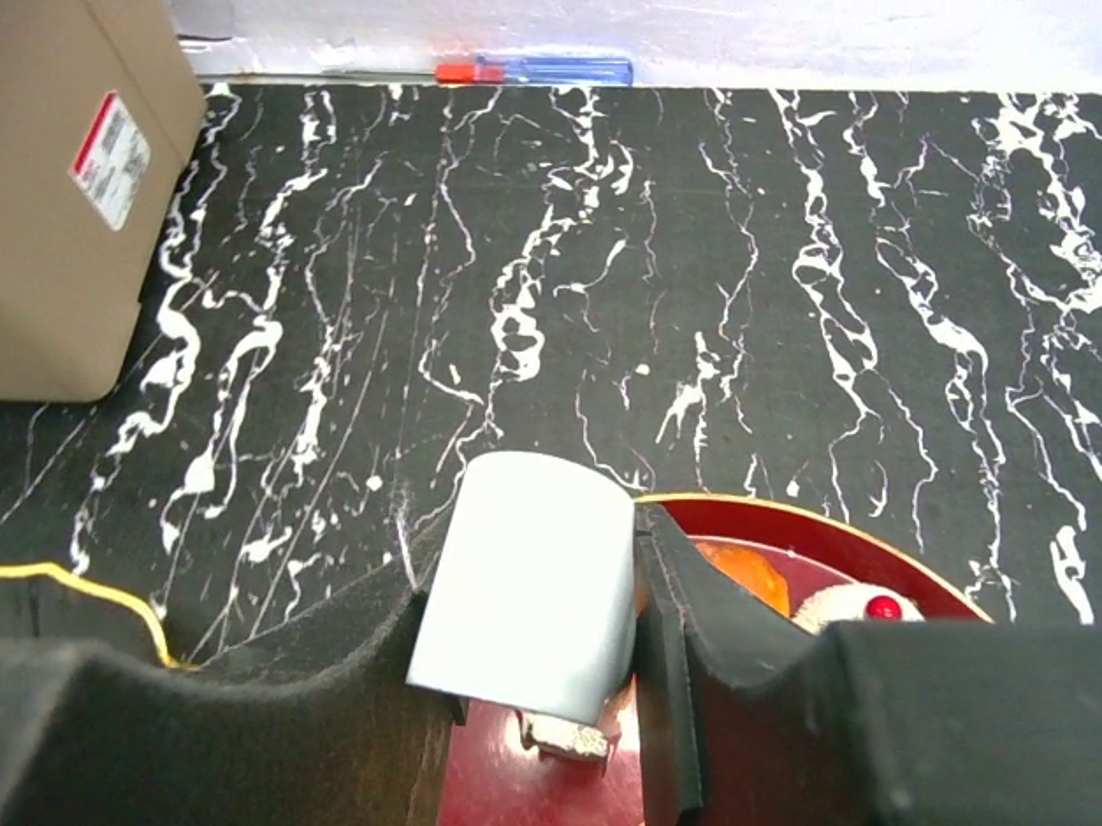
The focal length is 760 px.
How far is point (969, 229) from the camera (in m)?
0.411
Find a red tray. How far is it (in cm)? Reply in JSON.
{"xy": [886, 554], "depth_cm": 30.4}
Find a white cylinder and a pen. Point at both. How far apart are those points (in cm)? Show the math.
White cylinder: at (526, 589), depth ≈ 10.6 cm
Pen: at (535, 71), depth ≈ 46.0 cm
Offset in the image plane ≈ 24.1 cm
Depth offset = 46.0 - 10.6 = 35.4 cm
Straight-line distance = sqrt(offset in the image plane^2 + depth offset^2) = sqrt(24.1^2 + 35.4^2) = 42.8 cm
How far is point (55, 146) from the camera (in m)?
0.306
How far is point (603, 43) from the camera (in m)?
0.454
